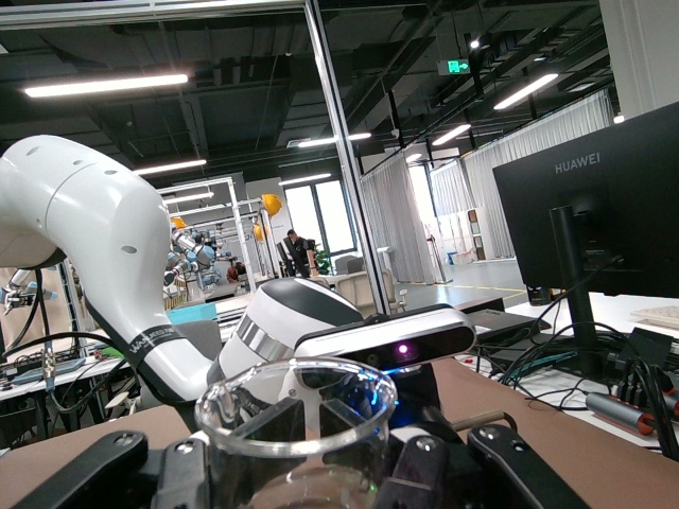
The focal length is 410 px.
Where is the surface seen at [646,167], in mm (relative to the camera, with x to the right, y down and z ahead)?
(507, -148, 677)

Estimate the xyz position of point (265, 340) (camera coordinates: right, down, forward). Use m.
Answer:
(-0.049, 0.055, 0.266)

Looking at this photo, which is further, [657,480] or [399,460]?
[657,480]

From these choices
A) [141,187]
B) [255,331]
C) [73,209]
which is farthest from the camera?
[141,187]

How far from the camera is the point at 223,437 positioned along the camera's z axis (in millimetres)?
98

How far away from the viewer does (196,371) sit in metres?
0.356

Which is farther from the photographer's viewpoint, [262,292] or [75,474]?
[262,292]

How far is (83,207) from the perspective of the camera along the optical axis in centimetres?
38.7

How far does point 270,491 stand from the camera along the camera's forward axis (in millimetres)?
94

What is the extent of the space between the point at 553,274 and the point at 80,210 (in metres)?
0.908

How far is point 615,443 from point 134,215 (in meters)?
0.663

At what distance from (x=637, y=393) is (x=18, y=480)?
1.201 meters

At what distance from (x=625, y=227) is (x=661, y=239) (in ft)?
0.202

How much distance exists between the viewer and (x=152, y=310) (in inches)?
15.43

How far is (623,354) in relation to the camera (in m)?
0.737

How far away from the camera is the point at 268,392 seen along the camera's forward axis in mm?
135

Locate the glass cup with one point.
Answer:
(297, 425)

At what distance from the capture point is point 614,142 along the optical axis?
2.361 ft
